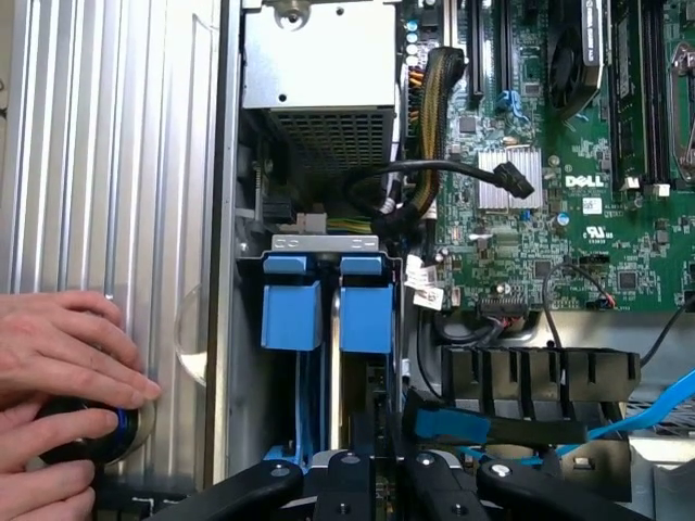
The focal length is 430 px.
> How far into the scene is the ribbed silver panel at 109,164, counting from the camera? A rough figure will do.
36 cm
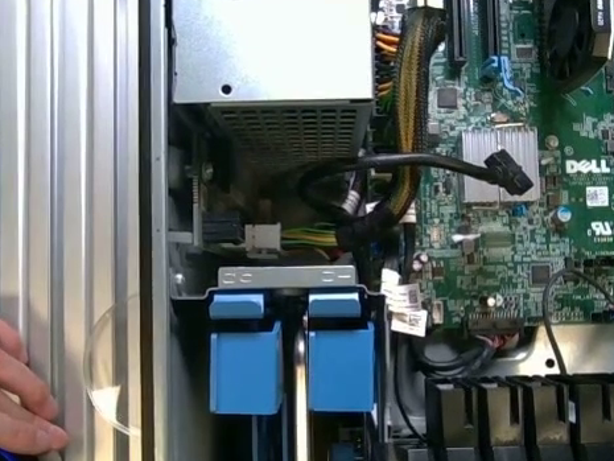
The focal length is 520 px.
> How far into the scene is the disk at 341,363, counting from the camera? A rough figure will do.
17 cm
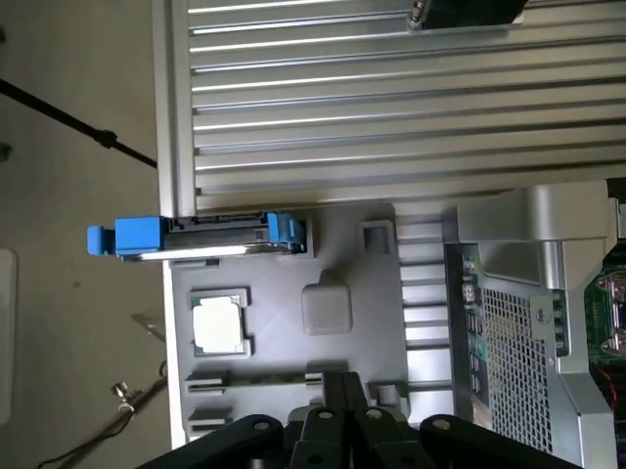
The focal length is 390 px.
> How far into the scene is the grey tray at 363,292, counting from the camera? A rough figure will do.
36 cm
